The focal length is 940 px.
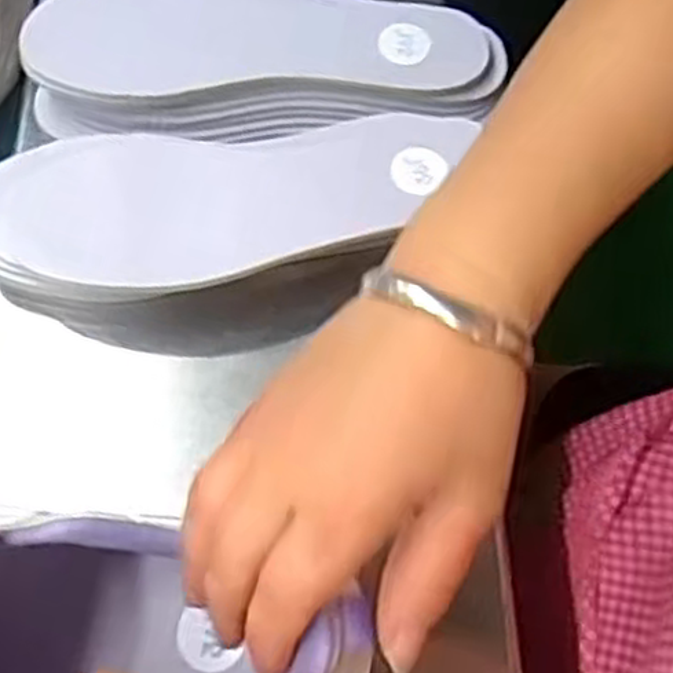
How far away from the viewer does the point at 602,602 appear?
506mm

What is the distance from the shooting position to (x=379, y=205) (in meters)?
0.44

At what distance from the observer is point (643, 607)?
483 millimetres

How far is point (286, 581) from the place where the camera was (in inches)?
10.88

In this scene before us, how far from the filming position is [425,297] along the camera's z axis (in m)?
0.28

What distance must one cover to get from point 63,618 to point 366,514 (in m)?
0.19

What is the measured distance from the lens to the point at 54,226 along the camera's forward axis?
40.6cm

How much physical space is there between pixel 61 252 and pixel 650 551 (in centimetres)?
31.4

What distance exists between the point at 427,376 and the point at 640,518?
28.4 centimetres

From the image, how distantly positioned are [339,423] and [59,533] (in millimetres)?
103

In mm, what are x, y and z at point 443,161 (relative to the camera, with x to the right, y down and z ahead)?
(50, -84, 448)

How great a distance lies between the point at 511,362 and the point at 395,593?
7.4 centimetres

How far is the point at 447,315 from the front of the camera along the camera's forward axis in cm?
27.5

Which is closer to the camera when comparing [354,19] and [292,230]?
[292,230]

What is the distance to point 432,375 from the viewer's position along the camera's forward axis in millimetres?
266

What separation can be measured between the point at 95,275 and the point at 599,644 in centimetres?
30.2

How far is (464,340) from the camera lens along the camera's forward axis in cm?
27.1

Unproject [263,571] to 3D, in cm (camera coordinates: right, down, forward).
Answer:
(-2.2, 6.5, 28.0)

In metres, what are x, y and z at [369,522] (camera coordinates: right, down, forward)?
(0.008, 0.049, 0.270)
